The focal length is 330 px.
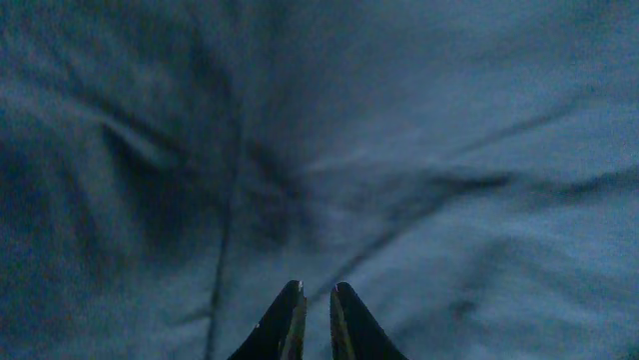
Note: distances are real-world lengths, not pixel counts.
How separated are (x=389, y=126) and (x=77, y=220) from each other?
147mm

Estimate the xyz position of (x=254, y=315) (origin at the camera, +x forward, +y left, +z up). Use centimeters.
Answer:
(15.3, 3.0, -6.4)

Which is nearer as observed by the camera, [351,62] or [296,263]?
[351,62]

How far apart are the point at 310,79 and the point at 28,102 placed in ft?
0.40

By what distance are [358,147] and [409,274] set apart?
0.06m

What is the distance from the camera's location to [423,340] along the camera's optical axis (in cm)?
14.9

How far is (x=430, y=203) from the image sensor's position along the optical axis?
0.14 metres

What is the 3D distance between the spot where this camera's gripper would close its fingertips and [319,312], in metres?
0.06

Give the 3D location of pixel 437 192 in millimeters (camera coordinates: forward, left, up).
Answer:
(134, -50, -5)

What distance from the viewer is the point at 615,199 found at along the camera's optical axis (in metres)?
0.13

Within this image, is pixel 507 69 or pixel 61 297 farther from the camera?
pixel 61 297

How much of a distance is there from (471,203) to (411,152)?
3.3 cm

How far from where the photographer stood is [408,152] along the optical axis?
131mm

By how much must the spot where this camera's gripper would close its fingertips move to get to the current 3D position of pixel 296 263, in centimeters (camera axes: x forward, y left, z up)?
(5.1, 0.9, -0.3)

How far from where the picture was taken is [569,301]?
14.0 cm

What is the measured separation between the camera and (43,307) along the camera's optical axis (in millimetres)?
161

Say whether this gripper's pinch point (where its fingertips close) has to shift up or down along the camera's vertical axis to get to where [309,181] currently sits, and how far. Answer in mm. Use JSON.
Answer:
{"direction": "up", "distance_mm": 34}

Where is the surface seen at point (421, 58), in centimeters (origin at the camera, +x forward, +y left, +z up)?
(12.3, -4.0, 4.6)

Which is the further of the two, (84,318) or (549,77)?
(84,318)

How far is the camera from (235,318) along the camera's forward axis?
15.4cm

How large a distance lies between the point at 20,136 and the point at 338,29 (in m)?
0.15

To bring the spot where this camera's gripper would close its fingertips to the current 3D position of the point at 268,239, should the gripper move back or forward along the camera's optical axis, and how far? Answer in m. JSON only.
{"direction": "forward", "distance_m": 0.049}

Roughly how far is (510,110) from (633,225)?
71mm

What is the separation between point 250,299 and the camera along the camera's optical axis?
15.1 centimetres

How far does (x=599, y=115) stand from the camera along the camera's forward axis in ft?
0.40
